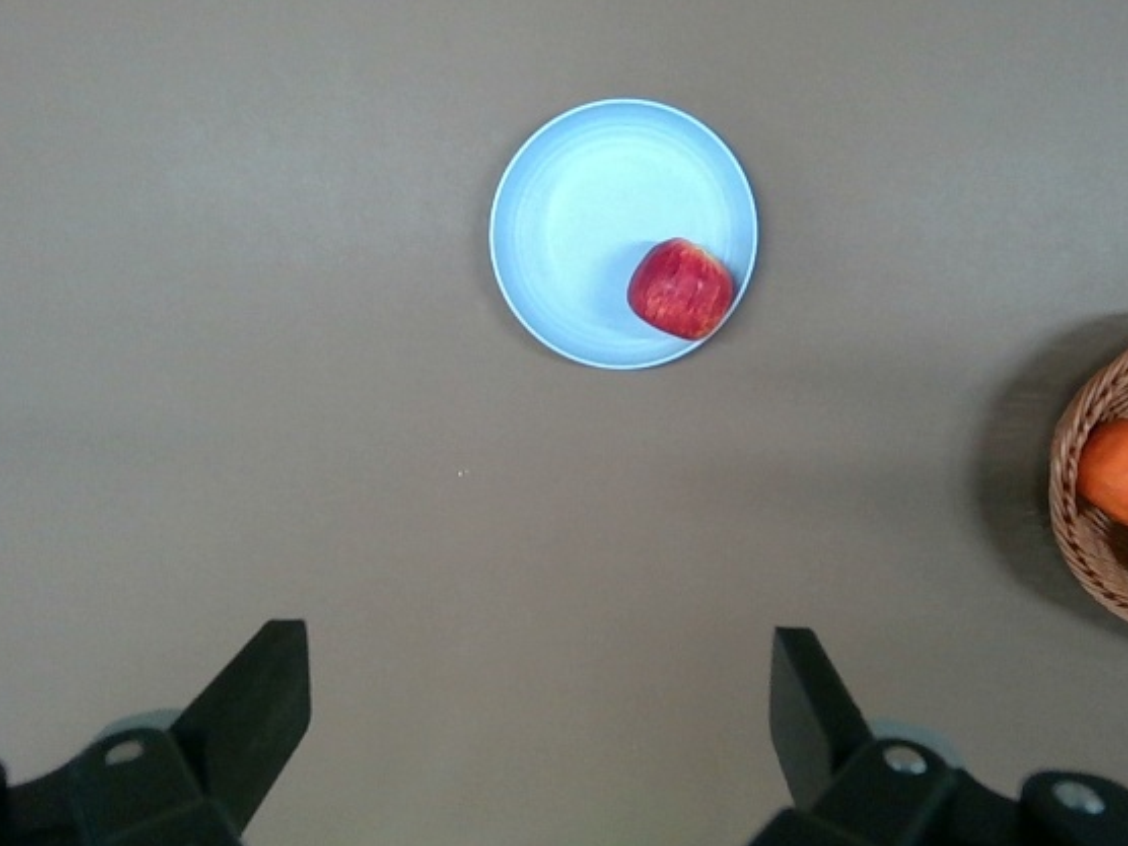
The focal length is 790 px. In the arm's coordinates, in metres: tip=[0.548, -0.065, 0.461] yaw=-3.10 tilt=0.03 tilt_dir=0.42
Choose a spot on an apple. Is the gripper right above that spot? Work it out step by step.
Apple: pixel (682, 285)
Where the gripper would land: (595, 396)
Offset right in the picture ≈ 0.066 m
Offset up in the picture ≈ 0.086 m
Picture right, in the arm's axes = (cos(yaw), sin(yaw)) = (cos(-3.10), sin(-3.10)) = (-0.999, -0.042)
Picture up, in the arm's axes = (-sin(yaw), cos(yaw)) = (0.042, -0.999)
Move = offset right * picture right + offset up * picture up = 0.066 * (-0.999, -0.042) + 0.086 * (0.042, -0.999) = (-0.062, -0.089) m
Target = tip + move = (0.548, -0.065) + (-0.062, -0.089) = (0.486, -0.154) m
Length of the move = sqrt((-0.062)^2 + (-0.089)^2) = 0.108 m
Lined up (within 0.02 m)? 0.108 >= 0.02, so no
